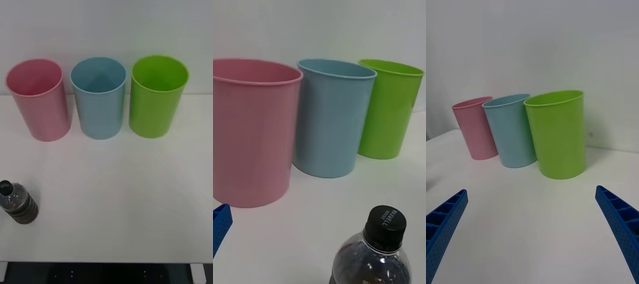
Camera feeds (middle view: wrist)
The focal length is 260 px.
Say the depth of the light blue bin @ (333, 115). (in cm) 50.2 centimeters.
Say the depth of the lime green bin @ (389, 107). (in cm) 60.8 centimeters.
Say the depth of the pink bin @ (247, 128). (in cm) 39.5 centimeters.
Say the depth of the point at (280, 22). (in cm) 56.2 centimeters.
